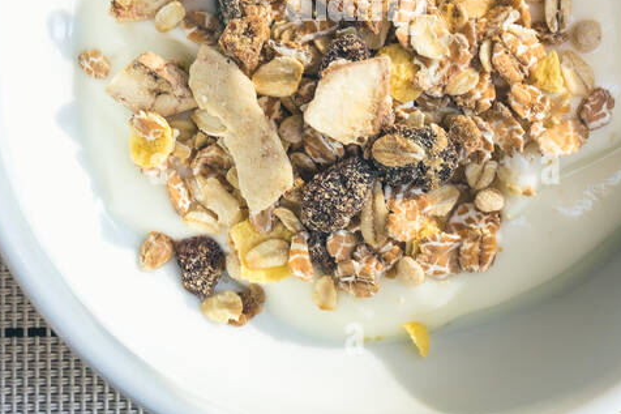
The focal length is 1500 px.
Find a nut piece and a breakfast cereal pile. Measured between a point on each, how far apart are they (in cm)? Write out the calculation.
Nut piece: pixel (243, 129), depth ≈ 25.1 cm
Breakfast cereal pile: pixel (360, 39), depth ≈ 25.3 cm
Offset across the image ≈ 2.5 cm
Depth offset = 25.3 - 25.1 = 0.2 cm
Straight-line distance = √(offset across the image² + depth offset²) = √(2.5² + 0.2²) = 2.5 cm
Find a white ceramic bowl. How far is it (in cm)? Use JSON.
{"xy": [469, 363], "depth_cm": 25.6}
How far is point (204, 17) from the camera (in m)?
0.258
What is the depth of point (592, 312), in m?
0.255
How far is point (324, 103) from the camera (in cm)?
24.9
